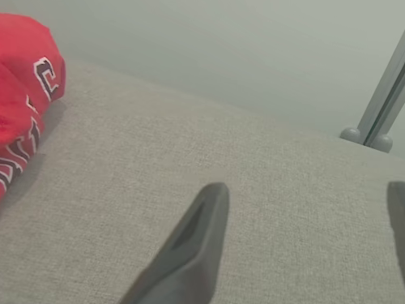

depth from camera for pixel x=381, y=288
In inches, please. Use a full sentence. Pixel x=381, y=288 lies at roughly 10.5 inches from the camera.
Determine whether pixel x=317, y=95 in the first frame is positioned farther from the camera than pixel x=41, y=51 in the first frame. yes
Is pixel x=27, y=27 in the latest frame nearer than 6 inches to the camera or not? no
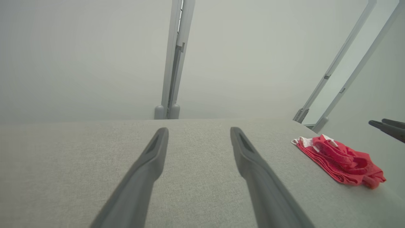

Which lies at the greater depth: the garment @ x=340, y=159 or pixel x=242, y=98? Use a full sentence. From the camera's viewpoint, the farther of the garment @ x=340, y=159 and pixel x=242, y=98 is pixel x=242, y=98.
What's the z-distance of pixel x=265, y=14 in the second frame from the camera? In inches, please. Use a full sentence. Looking through the camera, pixel x=265, y=14 in the second frame is about 24.4 inches away.
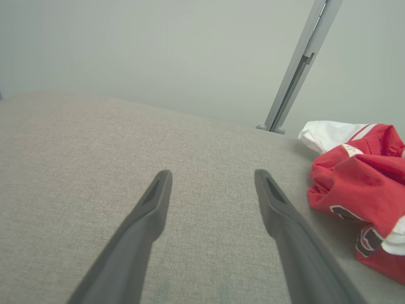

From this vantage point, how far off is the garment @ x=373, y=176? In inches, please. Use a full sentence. From the viewpoint of this photo, the garment @ x=373, y=176 is 7.4 inches away.
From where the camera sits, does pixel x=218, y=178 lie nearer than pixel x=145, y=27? yes
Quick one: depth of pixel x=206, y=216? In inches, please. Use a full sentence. From the lens, pixel x=206, y=216 is about 8.7 inches away.
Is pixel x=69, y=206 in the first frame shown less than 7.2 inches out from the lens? no
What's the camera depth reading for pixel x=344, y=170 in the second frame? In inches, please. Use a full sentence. Seen from the camera, pixel x=344, y=170 in the second frame lies at a depth of 13.3 inches.
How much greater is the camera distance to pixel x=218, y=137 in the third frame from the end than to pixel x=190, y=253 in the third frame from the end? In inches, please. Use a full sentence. The additional distance from the camera to pixel x=218, y=137 in the third frame from the end, beyond pixel x=190, y=253 in the third frame from the end, is 11.9 inches.
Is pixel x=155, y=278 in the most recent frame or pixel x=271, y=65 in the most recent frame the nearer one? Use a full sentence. In the comparison between pixel x=155, y=278 in the most recent frame and pixel x=271, y=65 in the most recent frame, the closer to the camera is pixel x=155, y=278 in the most recent frame.
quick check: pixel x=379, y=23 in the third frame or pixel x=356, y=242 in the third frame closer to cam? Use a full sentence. For pixel x=379, y=23 in the third frame versus pixel x=356, y=242 in the third frame, closer to the camera is pixel x=356, y=242 in the third frame.
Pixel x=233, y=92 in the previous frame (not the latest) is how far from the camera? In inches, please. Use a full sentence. From where the picture was taken, pixel x=233, y=92 in the previous frame (not the latest) is about 30.9 inches away.
